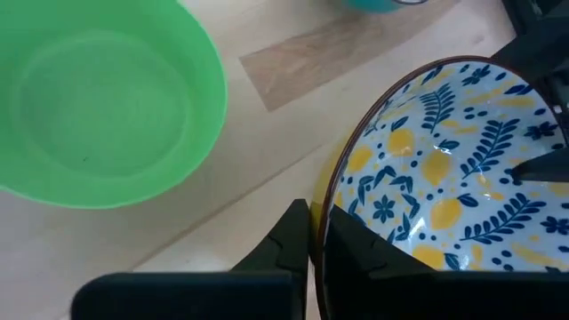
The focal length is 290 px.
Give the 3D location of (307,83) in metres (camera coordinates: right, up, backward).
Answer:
(0.017, 0.067, -0.241)

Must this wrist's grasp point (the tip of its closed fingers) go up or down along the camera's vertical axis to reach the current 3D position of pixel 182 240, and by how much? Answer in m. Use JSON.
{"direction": "down", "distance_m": 0.031}

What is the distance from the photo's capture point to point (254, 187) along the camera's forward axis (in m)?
0.209

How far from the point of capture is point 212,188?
0.196m

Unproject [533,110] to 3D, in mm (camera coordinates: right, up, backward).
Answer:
(109, 23, -125)

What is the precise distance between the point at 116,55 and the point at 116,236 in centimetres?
11.2

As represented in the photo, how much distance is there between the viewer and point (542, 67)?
0.131 metres

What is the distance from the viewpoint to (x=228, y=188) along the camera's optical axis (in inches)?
7.91

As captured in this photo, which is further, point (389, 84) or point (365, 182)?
point (389, 84)

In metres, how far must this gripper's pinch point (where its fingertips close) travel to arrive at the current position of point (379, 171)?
0.048

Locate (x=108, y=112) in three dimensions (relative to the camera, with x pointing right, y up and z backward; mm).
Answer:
(-109, 31, -174)

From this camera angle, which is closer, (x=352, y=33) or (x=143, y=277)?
(x=143, y=277)

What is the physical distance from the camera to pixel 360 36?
27.5 cm

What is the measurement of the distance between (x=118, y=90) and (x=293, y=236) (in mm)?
161

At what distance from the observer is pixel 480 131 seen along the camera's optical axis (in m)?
0.136

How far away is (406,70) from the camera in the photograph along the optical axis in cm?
29.8

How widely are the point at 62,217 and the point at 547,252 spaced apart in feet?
0.808

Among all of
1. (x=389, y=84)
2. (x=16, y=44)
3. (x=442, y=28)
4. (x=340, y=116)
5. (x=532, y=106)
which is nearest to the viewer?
(x=532, y=106)

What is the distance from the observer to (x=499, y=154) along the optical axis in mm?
138

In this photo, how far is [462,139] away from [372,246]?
10.2cm

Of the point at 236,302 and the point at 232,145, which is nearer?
the point at 236,302

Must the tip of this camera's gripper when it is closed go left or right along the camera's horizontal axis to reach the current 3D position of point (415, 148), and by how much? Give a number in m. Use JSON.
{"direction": "right", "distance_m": 0.053}

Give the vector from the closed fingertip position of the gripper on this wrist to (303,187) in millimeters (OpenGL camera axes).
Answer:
(3, 0, -118)

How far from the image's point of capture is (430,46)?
32.0cm

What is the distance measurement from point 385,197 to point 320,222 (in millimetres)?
70

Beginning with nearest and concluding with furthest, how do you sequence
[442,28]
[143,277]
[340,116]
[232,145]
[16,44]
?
[143,277]
[16,44]
[232,145]
[340,116]
[442,28]
